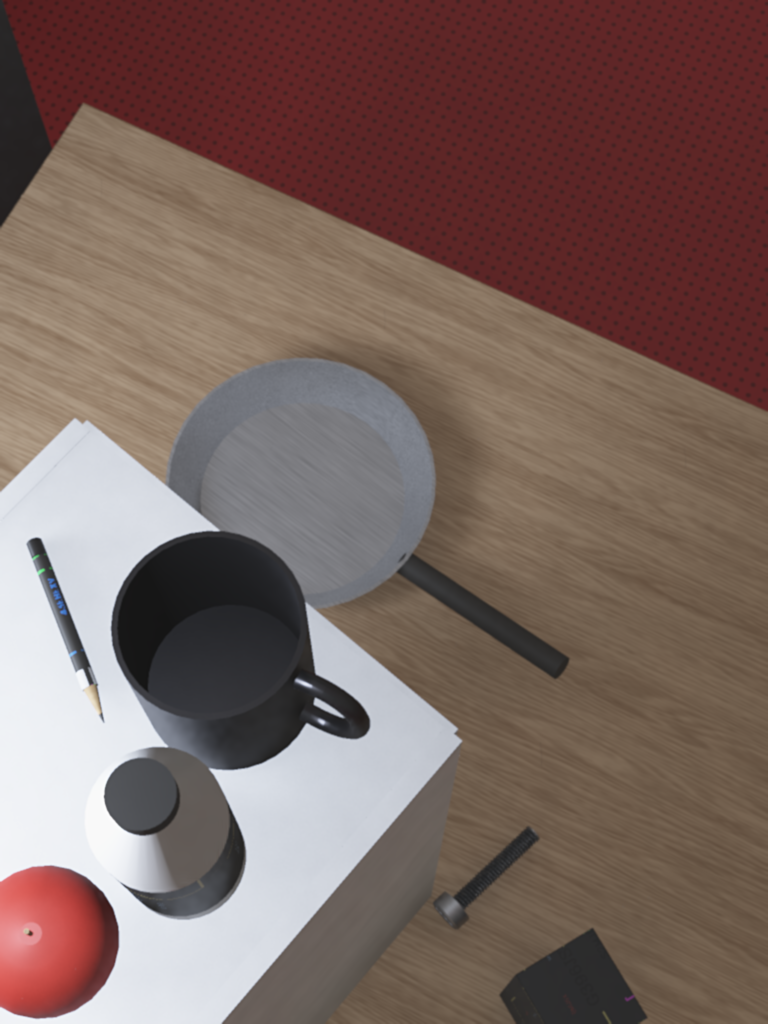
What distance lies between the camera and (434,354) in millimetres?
1619

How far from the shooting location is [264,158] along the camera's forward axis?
245.5 centimetres

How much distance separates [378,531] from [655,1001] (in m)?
0.469

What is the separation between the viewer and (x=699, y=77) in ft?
8.206

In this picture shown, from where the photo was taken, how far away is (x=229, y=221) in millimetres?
1667

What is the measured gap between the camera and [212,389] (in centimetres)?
160.6

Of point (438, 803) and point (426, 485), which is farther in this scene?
point (426, 485)

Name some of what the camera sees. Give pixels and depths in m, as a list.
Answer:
- pan [327,485]: 1.569 m
- mug [224,651]: 0.893 m

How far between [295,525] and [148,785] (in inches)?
33.84

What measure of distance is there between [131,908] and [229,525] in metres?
0.728

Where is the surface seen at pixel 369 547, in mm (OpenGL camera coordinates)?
(-13, -32, -1549)

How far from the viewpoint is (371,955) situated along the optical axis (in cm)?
134.0

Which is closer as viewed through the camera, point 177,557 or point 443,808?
point 177,557

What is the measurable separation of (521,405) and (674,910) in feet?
1.559

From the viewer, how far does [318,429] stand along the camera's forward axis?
62.53 inches

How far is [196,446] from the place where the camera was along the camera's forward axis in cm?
156.1

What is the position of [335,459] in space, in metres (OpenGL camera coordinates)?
(-0.044, 0.048, -1.578)

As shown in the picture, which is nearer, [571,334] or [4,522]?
[4,522]
